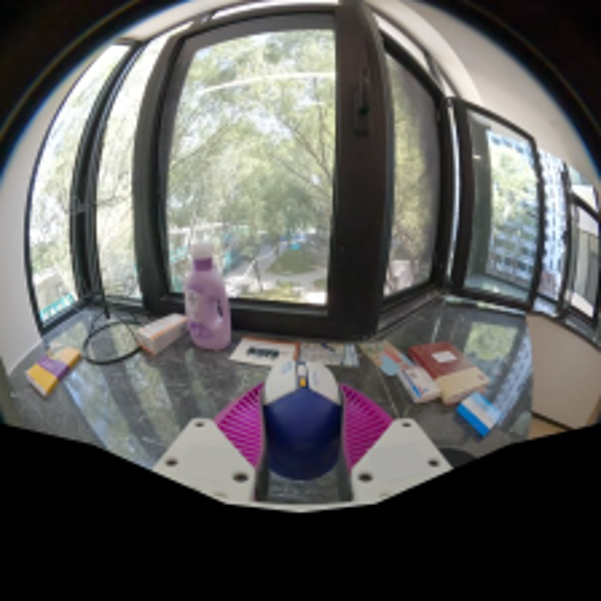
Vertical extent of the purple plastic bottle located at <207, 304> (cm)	26
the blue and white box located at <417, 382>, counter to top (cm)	2
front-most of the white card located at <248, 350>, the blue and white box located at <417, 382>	blue and white box
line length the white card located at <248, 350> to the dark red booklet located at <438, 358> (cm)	50
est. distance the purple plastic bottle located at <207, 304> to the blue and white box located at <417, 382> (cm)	52
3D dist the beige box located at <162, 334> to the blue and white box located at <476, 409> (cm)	78
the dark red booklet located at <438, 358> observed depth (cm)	52
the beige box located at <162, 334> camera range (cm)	55
